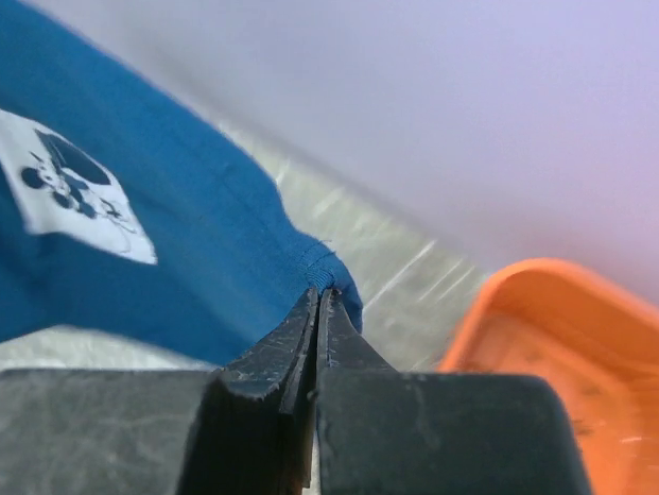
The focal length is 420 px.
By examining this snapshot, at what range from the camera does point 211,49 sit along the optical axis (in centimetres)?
51.4

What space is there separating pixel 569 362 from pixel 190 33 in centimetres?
61.7

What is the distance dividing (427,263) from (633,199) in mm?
267

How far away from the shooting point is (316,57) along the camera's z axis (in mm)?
423

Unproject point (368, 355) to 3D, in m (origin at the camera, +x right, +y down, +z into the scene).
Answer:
(0.008, 0.022, 0.087)

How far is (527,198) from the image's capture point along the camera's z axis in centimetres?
41.8

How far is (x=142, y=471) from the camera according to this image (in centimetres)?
2.9

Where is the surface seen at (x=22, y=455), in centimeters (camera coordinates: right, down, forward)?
(-2.2, 1.5, 3.0)

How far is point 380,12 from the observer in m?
0.34

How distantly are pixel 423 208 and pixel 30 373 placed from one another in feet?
1.75

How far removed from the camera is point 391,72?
385 mm

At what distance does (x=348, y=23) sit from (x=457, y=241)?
1.042 feet

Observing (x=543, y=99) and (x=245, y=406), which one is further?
(x=543, y=99)

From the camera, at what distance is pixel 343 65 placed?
41.1 cm

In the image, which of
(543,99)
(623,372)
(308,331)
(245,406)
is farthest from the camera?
(623,372)

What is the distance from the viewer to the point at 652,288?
0.42 metres

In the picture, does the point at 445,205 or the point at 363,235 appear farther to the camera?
the point at 363,235

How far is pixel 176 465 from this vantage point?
0.03 metres

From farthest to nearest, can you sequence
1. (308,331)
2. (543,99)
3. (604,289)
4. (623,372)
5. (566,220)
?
1. (623,372)
2. (566,220)
3. (604,289)
4. (543,99)
5. (308,331)

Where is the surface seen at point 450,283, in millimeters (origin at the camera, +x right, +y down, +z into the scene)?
(165, 48, 566)

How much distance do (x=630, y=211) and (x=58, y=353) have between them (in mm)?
642

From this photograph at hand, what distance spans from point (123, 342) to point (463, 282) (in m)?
0.45

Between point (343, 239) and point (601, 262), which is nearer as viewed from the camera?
point (601, 262)
